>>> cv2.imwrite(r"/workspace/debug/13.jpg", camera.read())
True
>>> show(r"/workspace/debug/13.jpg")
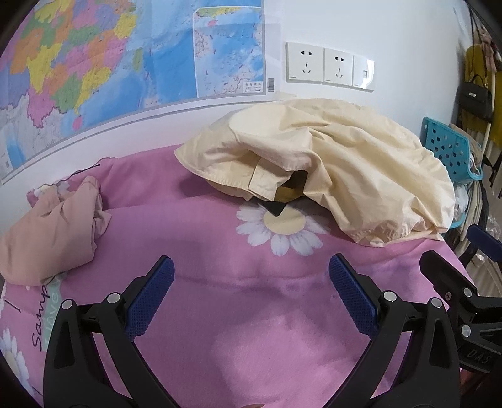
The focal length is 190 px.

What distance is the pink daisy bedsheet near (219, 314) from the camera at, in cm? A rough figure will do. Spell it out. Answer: eighteen centimetres
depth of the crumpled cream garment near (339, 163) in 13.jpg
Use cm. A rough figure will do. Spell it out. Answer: twenty-three centimetres
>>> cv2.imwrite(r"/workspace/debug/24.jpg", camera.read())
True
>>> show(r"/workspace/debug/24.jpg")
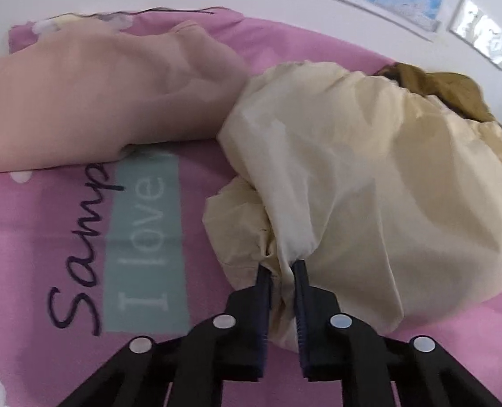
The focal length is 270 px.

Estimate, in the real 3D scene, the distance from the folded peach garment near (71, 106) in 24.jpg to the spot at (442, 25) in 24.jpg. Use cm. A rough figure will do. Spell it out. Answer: fifty-nine centimetres
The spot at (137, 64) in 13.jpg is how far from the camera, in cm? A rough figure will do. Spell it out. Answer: twenty-four centimetres
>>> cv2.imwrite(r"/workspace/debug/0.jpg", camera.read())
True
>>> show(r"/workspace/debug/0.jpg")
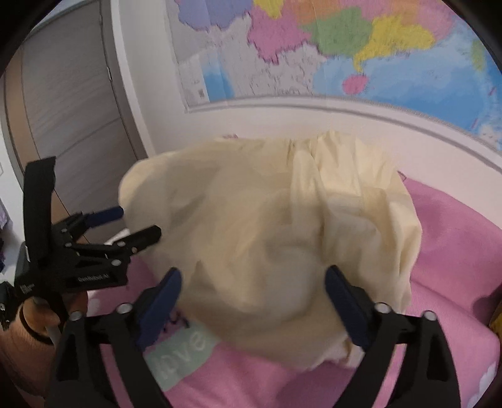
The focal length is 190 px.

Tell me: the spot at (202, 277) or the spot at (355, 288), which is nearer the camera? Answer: the spot at (355, 288)
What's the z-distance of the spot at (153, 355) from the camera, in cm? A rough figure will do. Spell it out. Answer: fifteen centimetres
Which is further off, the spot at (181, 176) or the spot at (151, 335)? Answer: the spot at (181, 176)
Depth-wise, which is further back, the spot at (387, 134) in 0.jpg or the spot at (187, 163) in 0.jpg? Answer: the spot at (187, 163) in 0.jpg
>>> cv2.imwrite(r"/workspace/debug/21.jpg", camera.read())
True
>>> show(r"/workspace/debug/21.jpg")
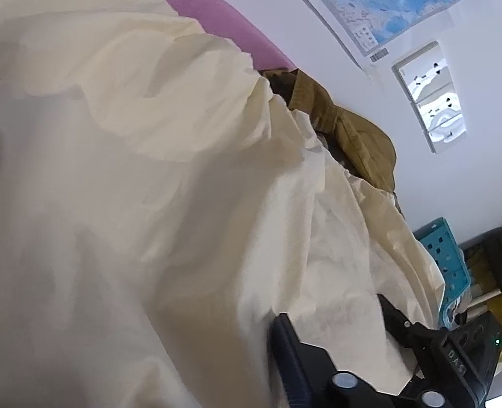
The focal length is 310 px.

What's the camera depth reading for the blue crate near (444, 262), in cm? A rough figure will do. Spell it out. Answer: seventy-six centimetres
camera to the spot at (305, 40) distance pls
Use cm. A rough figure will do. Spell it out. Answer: thirty-five centimetres
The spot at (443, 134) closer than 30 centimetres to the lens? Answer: no
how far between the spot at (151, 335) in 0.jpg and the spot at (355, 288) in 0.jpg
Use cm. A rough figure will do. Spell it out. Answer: ten centimetres
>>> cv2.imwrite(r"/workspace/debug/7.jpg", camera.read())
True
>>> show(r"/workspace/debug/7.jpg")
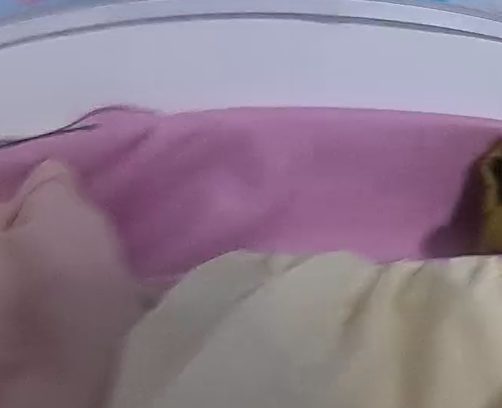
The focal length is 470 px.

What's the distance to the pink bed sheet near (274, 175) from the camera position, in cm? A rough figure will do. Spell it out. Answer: thirty-four centimetres
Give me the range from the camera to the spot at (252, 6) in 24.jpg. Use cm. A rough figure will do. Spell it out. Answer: thirty-two centimetres
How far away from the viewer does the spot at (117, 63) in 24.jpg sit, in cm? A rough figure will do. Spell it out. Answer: eighteen centimetres
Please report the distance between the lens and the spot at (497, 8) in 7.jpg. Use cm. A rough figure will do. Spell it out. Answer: thirty-one centimetres
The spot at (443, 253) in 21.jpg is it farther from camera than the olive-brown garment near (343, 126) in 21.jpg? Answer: yes
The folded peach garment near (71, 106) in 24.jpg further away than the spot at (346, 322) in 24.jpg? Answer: yes
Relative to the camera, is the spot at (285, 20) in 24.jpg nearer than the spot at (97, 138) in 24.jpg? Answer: no
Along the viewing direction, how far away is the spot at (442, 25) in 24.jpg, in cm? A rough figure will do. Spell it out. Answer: thirty-four centimetres
